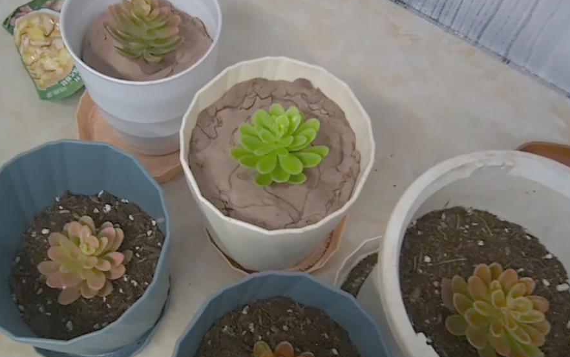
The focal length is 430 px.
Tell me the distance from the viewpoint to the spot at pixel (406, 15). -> 0.566 m
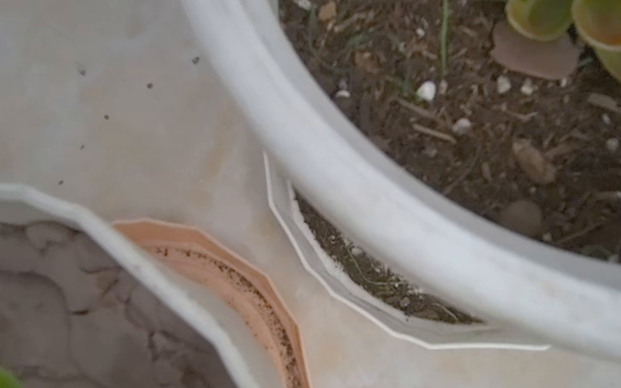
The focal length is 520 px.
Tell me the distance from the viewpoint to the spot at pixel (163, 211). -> 0.216 m
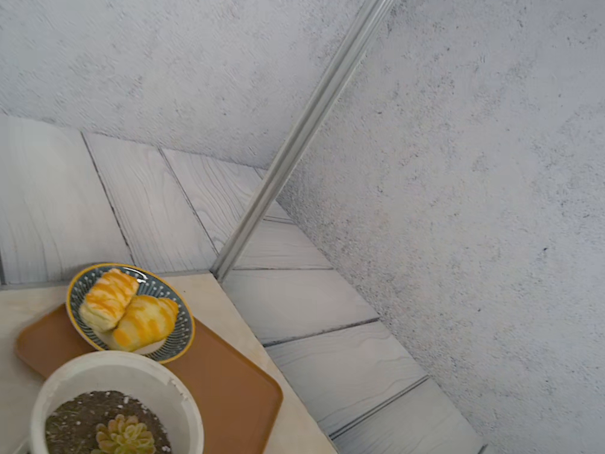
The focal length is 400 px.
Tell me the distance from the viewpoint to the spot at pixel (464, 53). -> 0.685 m
